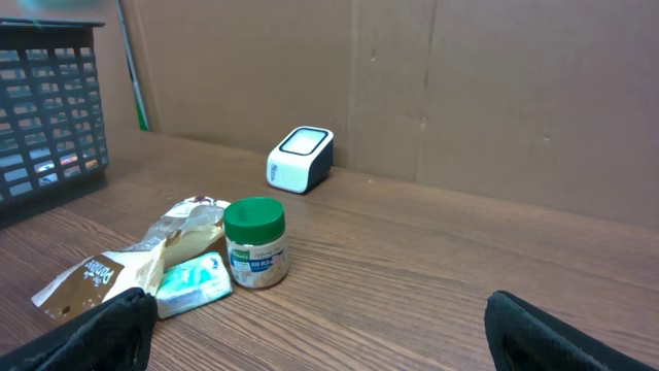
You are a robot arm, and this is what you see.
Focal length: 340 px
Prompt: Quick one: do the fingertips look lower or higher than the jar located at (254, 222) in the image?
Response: Lower.

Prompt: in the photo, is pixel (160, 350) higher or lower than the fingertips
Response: Lower.

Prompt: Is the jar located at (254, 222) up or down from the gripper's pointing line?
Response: Down.

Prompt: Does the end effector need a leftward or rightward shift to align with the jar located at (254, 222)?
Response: Left.

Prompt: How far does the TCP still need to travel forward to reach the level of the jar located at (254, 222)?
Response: Approx. 0.225 meters.

